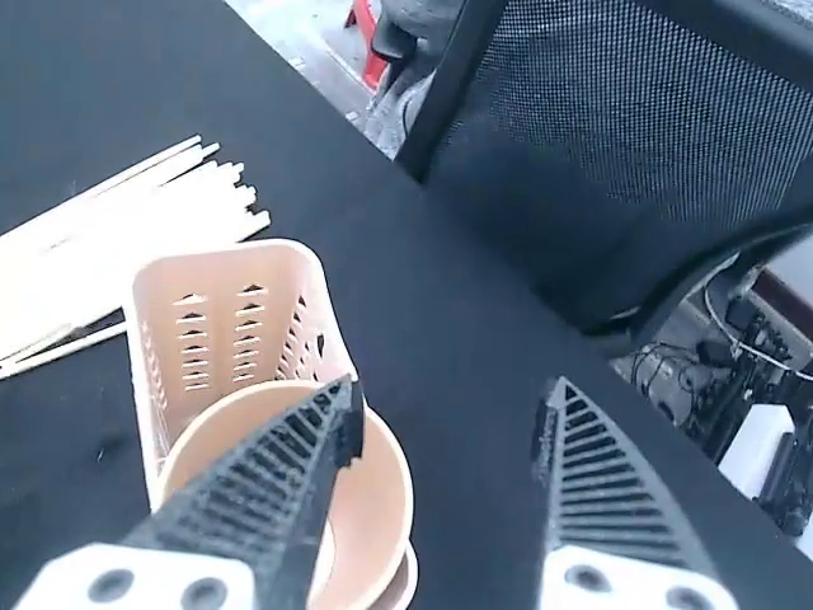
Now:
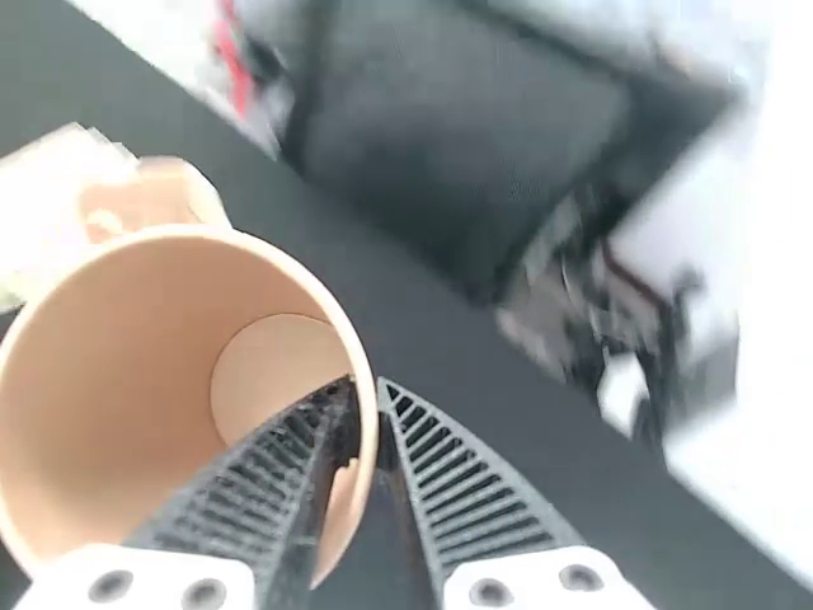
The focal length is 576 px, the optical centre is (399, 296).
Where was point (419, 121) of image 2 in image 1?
[577, 135]
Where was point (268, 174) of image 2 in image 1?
[388, 199]
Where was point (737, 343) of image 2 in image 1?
out of view
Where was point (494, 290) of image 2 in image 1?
[632, 326]
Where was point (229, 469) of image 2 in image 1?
on the gripper
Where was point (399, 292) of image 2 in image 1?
[531, 367]
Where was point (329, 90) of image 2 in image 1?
[470, 91]
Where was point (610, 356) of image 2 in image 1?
[752, 397]
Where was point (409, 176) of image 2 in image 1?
[552, 196]
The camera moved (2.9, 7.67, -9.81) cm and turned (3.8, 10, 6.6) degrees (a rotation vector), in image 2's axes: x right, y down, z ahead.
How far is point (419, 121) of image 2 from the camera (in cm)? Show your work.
In image 1: (577, 135)
Lens distortion: small
Without the rotation = (577, 135) rotated by (-3.8, -10, -6.6) degrees = (453, 168)
Disparity in y = 168 - 121 = 47 px
Pixels from centre = 168 - 296 = -128 px
Depth = (focal length * move down - pixels from centre * move ahead) / disparity = (576 * 7.67 - (-128) * (-9.81)) / 47 = (4417.92 - 1255.68) / 47 = 3162.24 / 47 = 67.3 cm
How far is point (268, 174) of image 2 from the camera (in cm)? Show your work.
In image 1: (388, 199)
Lens distortion: small
Without the rotation = (388, 199) rotated by (-3.8, -10, -6.6) degrees = (278, 244)
Disparity in y = 244 - 174 = 70 px
Pixels from centre = 244 - 296 = -52 px
Depth = (focal length * move down - pixels from centre * move ahead) / disparity = (576 * 7.67 - (-52) * (-9.81)) / 70 = (4417.92 - 510.12) / 70 = 3907.8 / 70 = 55.8 cm
